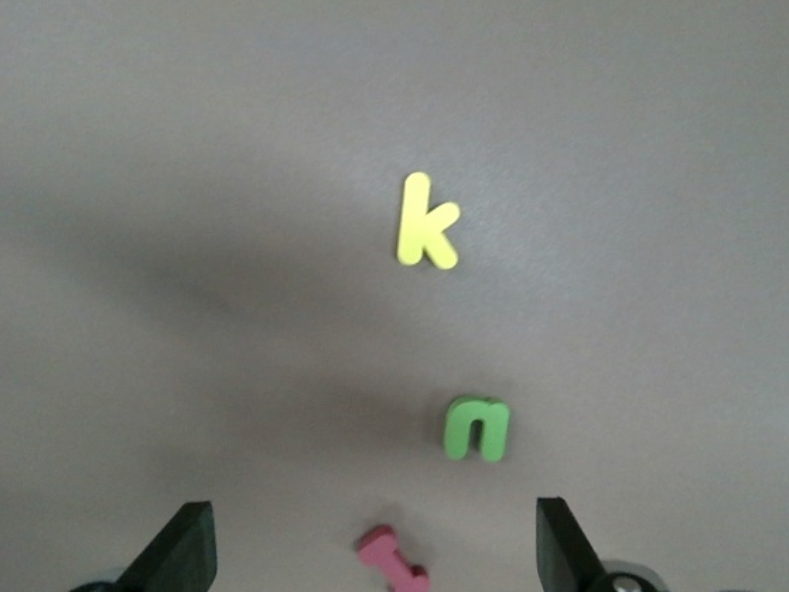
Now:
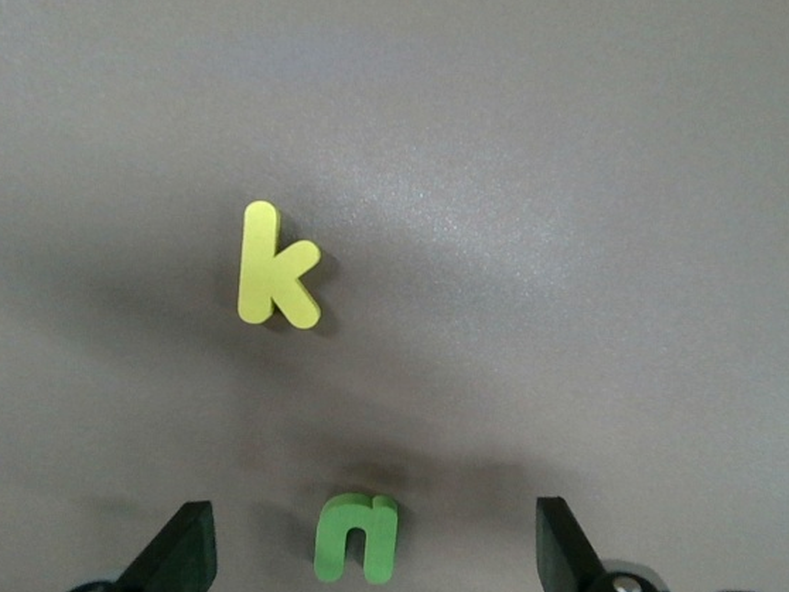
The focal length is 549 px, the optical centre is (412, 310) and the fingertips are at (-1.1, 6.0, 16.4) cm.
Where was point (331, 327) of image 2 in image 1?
[464, 269]
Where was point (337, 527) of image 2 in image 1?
[464, 418]
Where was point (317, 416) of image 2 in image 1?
[449, 337]
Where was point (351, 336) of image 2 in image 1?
[478, 279]
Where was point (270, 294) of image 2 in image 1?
[422, 242]
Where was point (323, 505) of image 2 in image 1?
[450, 403]
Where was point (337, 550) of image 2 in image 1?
[463, 434]
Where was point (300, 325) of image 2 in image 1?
[442, 267]
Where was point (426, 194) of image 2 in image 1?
[535, 170]
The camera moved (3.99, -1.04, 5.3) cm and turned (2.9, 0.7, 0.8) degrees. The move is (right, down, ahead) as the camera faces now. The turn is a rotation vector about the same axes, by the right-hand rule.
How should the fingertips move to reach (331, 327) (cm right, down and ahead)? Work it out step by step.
Match in image 1: (464, 269)
Lens distortion: small
Without the rotation = (464, 269) rotated by (-2.9, -0.7, -0.8) degrees = (457, 296)
Shift in x = 457 - 331 = 126 px
Pixels from centre = 457 - 412 = 45 px
Depth = (focal length × move right - pixels from centre × move ahead) / shift = (549 × 3.99 - 45 × 5.3) / 126 = (2190.51 - 238.5) / 126 = 1952.01 / 126 = 15.5 cm
Right of the camera = (x - centre x) × depth / focal length = (331 - 412) × 15.5 / 549 = -2.3 cm
Down from the camera = (y - centre y) × depth / focal length = (327 - 310) × 15.5 / 549 = 0.5 cm
From the fingertips = (right, down, depth) - fingertips = (-2.3, 0.5, 15.5) - (-1.1, 6.0, 16.4) = (-1.2, -5.5, -0.9) cm
Between the fingers? no
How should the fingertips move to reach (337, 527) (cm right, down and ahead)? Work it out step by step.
Match in image 1: (464, 418)
Lens distortion: small
Without the rotation = (464, 418) rotated by (-2.9, -0.7, -0.8) degrees = (460, 446)
Shift in x = 460 - 337 = 123 px
Pixels from centre = 460 - 412 = 48 px
Depth = (focal length × move right - pixels from centre × move ahead) / shift = (549 × 3.99 - 48 × 5.3) / 123 = (2190.51 - 254.4) / 123 = 1936.11 / 123 = 15.7 cm
Right of the camera = (x - centre x) × depth / focal length = (337 - 412) × 15.7 / 549 = -2.1 cm
Down from the camera = (y - centre y) × depth / focal length = (527 - 310) × 15.7 / 549 = 6.2 cm
From the fingertips = (right, down, depth) - fingertips = (-2.1, 6.2, 15.7) - (-1.1, 6.0, 16.4) = (-1.0, 0.2, -0.7) cm
Between the fingers? yes
